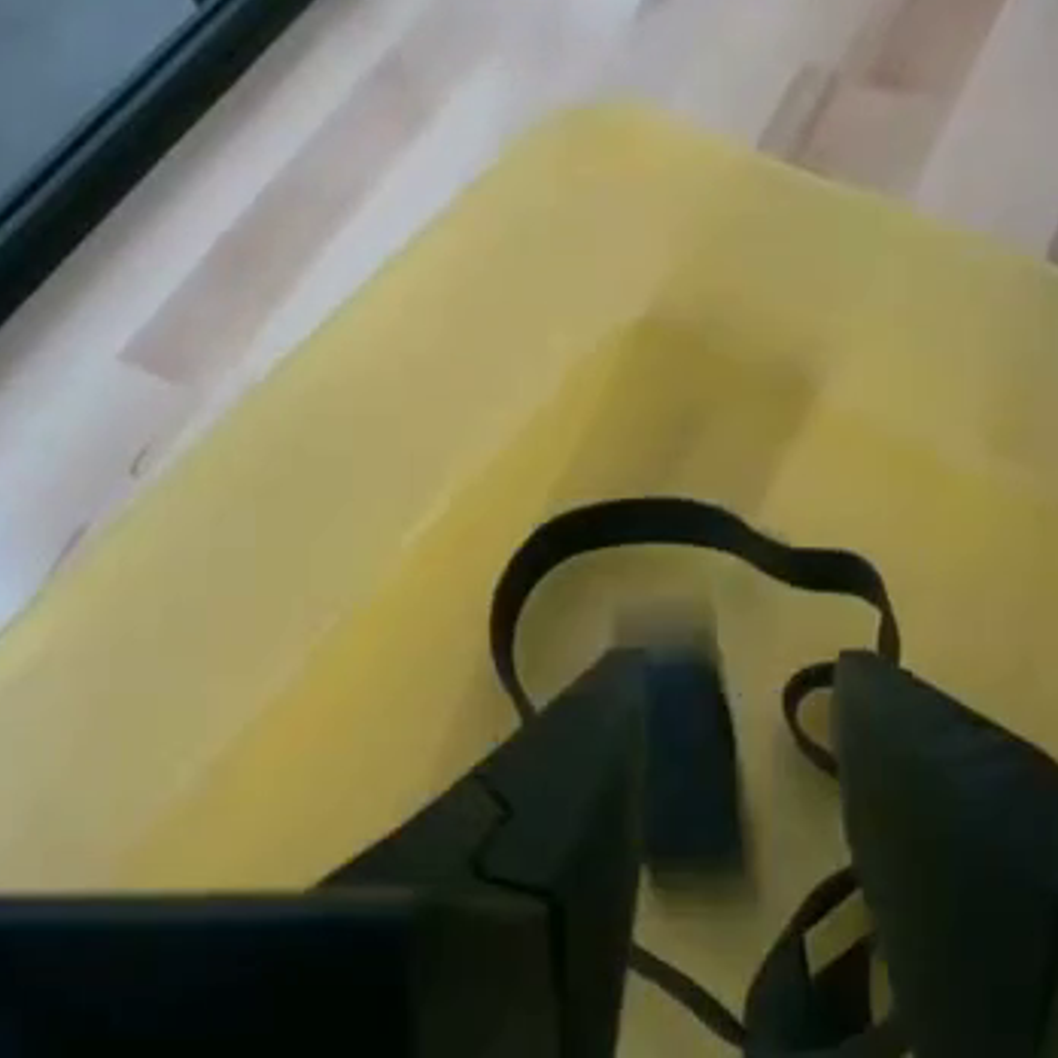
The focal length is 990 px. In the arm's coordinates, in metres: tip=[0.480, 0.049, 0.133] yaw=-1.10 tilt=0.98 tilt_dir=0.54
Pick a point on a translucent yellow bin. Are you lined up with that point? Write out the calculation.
Translucent yellow bin: at (682, 323)
Where the gripper would land if lowered straight down: (759, 939)
Offset right in the image ≈ -0.012 m
Offset up in the image ≈ 0.166 m
Image right, in the arm's axes = (cos(yaw), sin(yaw)) = (cos(-1.10), sin(-1.10)) = (0.454, -0.891)
Image up, in the arm's axes = (-sin(yaw), cos(yaw)) = (0.891, 0.454)
Move = offset right × image right + offset up × image up = -0.012 × (0.454, -0.891) + 0.166 × (0.891, 0.454) = (0.142, 0.086) m
Target = tip + move = (0.480, 0.049) + (0.142, 0.086) = (0.622, 0.135) m
Distance to move = √(0.142² + 0.086²) = 0.166 m
Lined up (within 0.02 m)? 0.166 ≥ 0.02, so no
